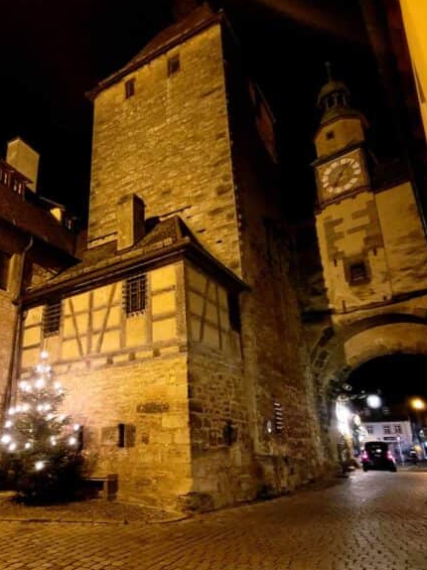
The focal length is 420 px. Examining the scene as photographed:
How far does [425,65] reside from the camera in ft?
19.5

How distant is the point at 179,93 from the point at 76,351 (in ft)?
36.0

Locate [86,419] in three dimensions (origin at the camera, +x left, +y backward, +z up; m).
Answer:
(3.16, -9.87, -3.32)

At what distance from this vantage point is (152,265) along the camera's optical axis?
10.4 metres

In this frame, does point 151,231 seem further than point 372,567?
Yes

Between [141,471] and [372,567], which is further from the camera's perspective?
[141,471]

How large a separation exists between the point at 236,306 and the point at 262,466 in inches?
173

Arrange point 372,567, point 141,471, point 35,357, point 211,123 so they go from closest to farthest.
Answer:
1. point 372,567
2. point 141,471
3. point 35,357
4. point 211,123

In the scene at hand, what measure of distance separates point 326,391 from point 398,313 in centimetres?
405

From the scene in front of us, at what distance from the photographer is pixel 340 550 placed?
209 inches

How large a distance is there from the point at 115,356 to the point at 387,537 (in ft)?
21.4

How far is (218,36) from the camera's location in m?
16.5

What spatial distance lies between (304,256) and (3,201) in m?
12.3

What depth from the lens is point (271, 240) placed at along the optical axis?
53.2 feet

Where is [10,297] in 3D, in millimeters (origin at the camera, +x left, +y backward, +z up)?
(6471, -12462, -394)

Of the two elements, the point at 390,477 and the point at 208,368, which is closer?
the point at 208,368

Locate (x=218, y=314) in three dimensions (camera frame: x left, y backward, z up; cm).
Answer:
(-6, -1118, -79)

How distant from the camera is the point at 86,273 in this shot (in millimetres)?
11095

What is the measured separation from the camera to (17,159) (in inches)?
758

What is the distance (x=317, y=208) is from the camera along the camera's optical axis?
63.1 feet

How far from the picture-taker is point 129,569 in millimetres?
4362

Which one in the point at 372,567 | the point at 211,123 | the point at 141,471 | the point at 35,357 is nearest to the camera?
the point at 372,567

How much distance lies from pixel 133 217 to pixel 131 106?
765cm
